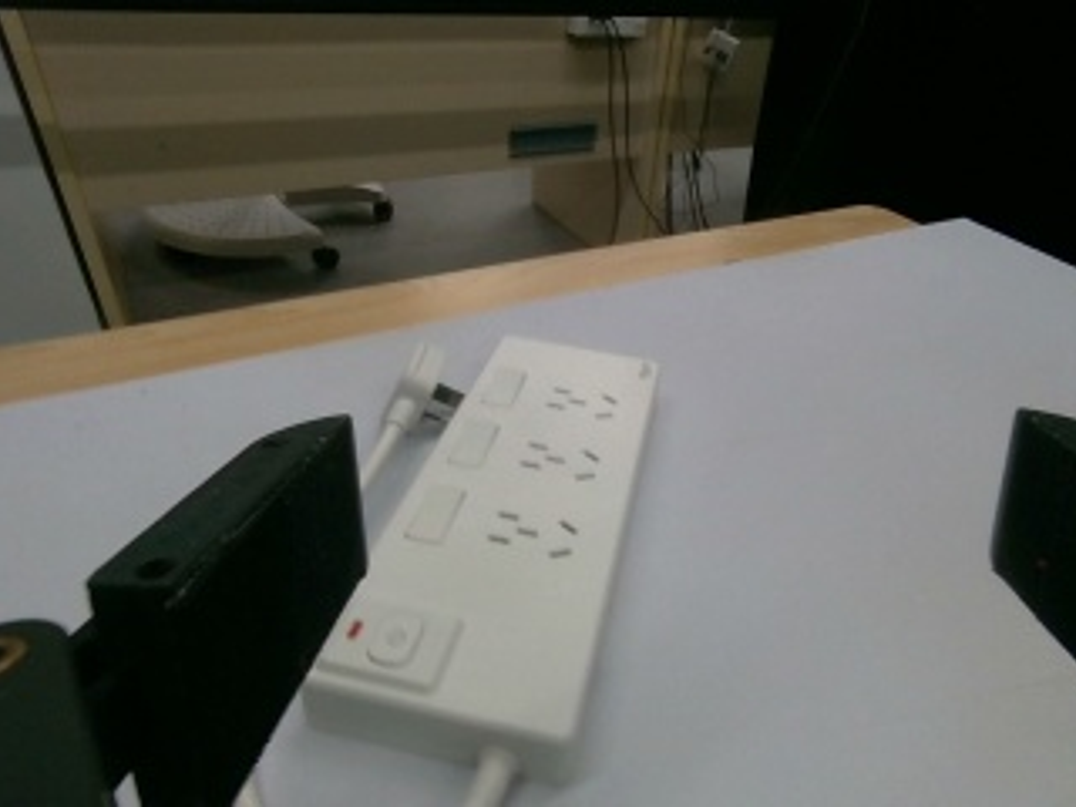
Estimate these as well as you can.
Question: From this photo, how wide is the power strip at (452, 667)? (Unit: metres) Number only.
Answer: 0.086

